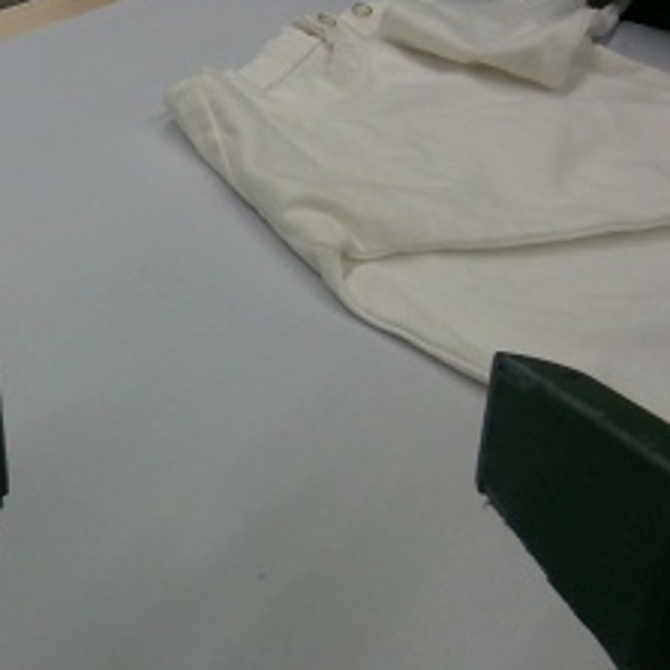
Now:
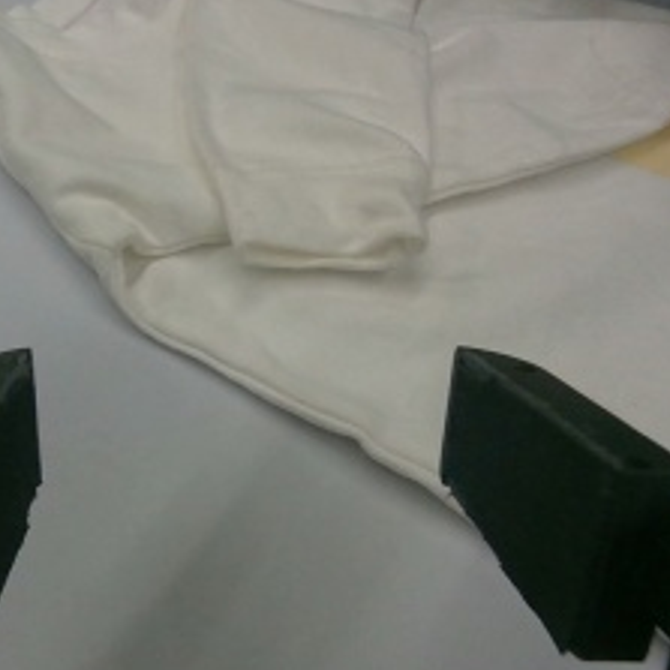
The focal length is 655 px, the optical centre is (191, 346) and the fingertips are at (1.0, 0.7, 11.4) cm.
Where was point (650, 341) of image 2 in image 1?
out of view
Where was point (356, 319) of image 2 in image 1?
[530, 319]
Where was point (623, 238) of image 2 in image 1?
out of view
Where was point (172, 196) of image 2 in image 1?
[380, 214]
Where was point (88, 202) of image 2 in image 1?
[311, 215]
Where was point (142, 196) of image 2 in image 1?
[355, 213]
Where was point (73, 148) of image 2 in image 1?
[297, 174]
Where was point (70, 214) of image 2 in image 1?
[296, 223]
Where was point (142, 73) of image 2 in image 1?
[338, 126]
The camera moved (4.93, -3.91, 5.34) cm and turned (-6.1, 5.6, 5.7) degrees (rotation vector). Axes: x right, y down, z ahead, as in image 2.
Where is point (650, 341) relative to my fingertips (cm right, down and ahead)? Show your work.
Match in image 1: out of view, so can't triangulate
Depth: about 18.7 cm
Right of the camera: about 13.3 cm
Down from the camera: about -0.2 cm
Offset = (right, down, depth) - fingertips = (13.3, -0.2, 18.7) - (1.0, 0.7, 11.4) = (12.3, -0.9, 7.3) cm
Is that point where the fingertips would close? no
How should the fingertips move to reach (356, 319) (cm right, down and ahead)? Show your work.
Match in image 1: (530, 319)
Lens distortion: small
Without the rotation = (530, 319) rotated by (6.1, -5.6, -5.7) degrees = (449, 222)
Disparity in y = 222 - 319 = -97 px
Pixels from centre = 222 - 346 = -124 px
Depth = (focal length * move down - pixels from centre * move ahead) / disparity = (655 * (-3.91) - (-124) * 5.34) / (-97) = (-2561.05 - (-662.16)) / (-97) = -1898.89 / (-97) = 19.6 cm
Right of the camera = (x - centre x) * depth / focal length = (356 - 191) * 19.6 / 655 = 4.9 cm
Down from the camera = (y - centre y) * depth / focal length = (319 - 346) * 19.6 / 655 = -0.8 cm
Offset = (right, down, depth) - fingertips = (4.9, -0.8, 19.6) - (1.0, 0.7, 11.4) = (3.9, -1.5, 8.2) cm
Is that point where the fingertips would close? no
